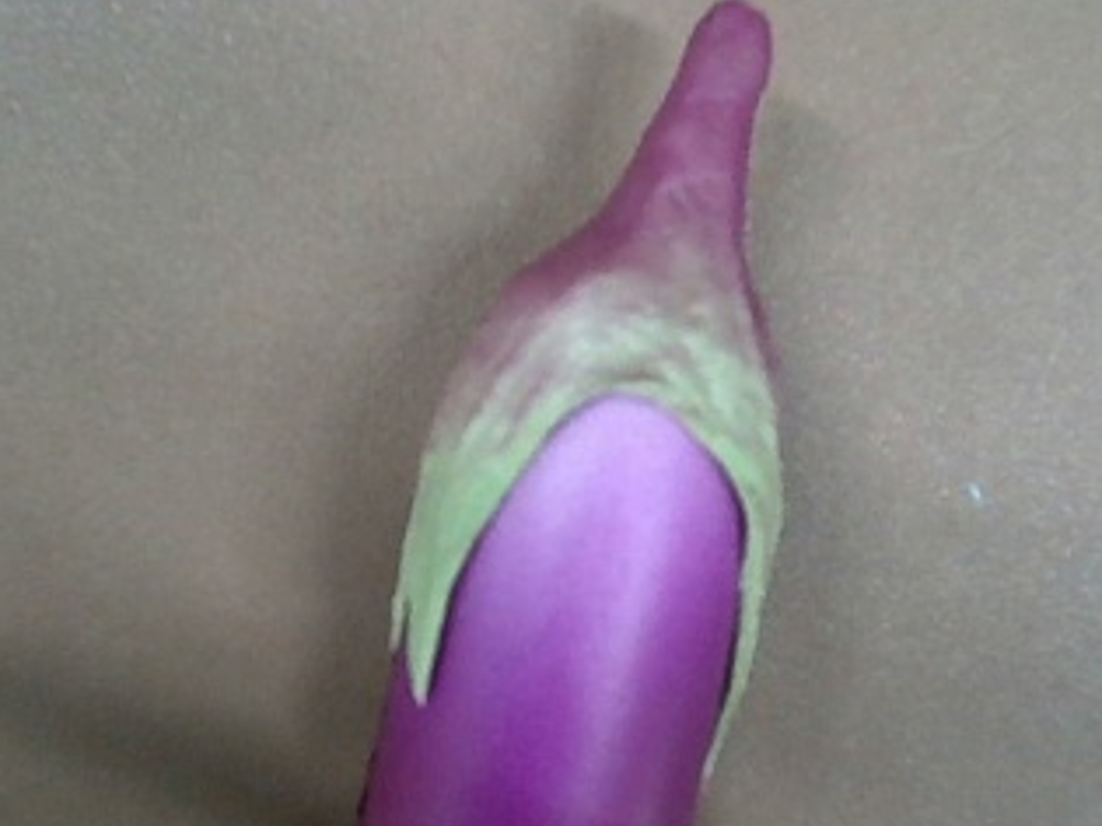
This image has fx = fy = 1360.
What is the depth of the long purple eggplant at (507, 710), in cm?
13.6
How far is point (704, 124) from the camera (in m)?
0.126
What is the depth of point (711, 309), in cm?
12.5
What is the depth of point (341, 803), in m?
0.167
